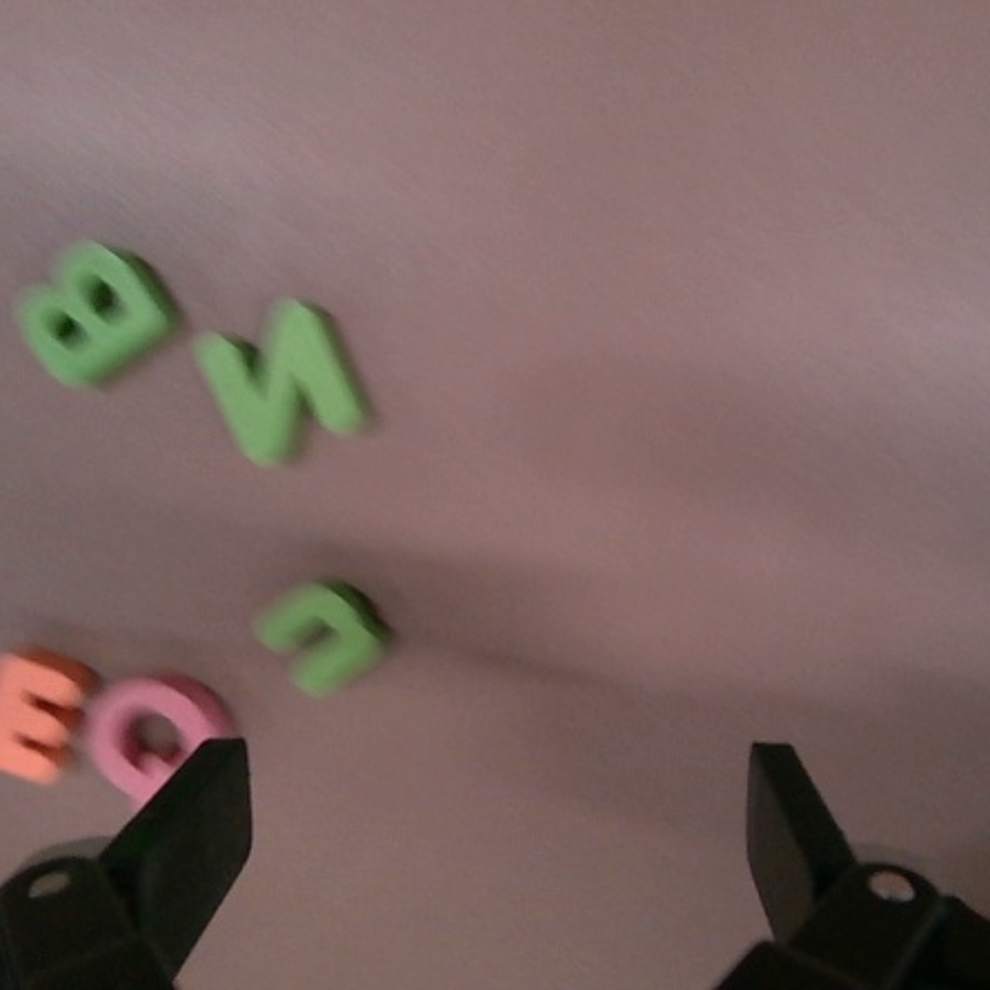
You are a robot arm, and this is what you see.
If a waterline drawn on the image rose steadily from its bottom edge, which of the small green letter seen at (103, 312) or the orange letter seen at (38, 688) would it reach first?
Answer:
the orange letter
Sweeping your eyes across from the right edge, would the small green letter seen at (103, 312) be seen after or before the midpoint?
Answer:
after
